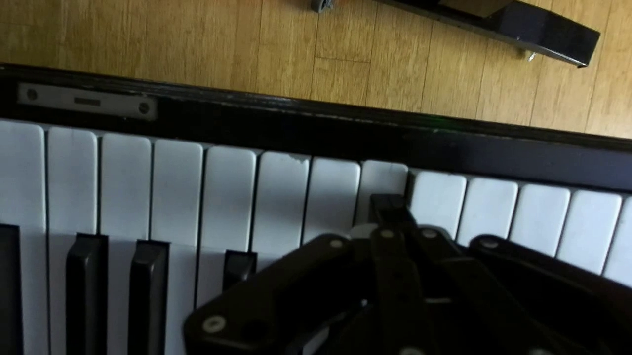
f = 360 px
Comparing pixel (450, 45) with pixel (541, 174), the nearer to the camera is pixel (541, 174).
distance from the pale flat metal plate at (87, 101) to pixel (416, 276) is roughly 173 mm
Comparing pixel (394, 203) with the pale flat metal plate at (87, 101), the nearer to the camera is pixel (394, 203).
